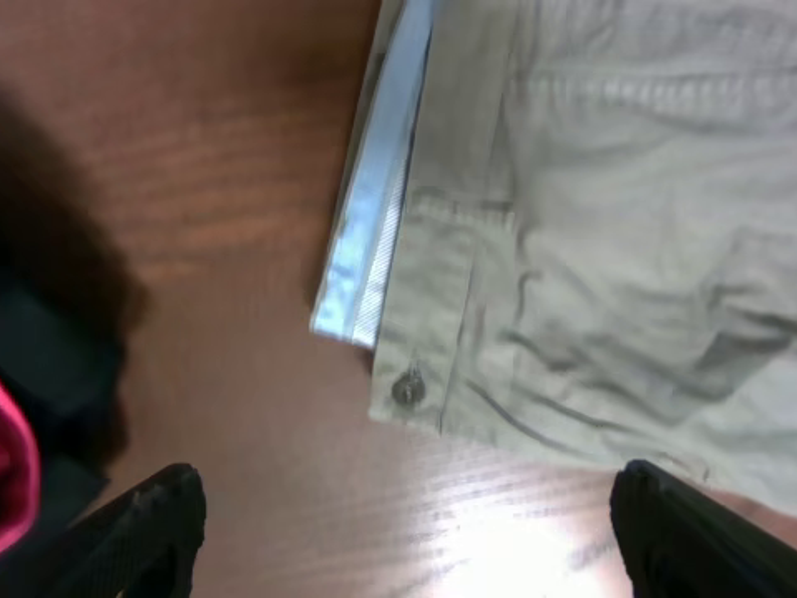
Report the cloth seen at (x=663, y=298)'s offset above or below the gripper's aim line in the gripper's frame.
down 4.6 centimetres

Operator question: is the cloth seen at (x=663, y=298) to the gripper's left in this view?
nope

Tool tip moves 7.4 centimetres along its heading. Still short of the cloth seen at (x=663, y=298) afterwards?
yep

